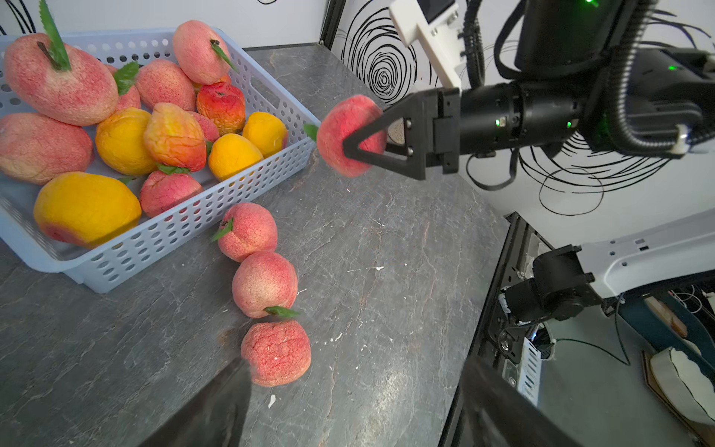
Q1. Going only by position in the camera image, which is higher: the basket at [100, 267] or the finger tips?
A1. the basket at [100, 267]

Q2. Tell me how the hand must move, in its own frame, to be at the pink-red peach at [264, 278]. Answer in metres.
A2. left: 0.092, then down: 0.072, then forward: 0.142

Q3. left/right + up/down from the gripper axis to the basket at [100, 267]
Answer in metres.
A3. left: 0.223, then down: 0.042

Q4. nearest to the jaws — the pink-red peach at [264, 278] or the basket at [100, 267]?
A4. pink-red peach

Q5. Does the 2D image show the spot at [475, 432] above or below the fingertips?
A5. below

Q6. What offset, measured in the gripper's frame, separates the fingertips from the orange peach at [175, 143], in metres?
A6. left: 0.193, then up: 0.040, then forward: 0.214

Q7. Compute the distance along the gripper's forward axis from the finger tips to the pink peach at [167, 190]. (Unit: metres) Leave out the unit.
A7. 0.194

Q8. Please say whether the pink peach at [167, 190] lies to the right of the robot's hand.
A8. no

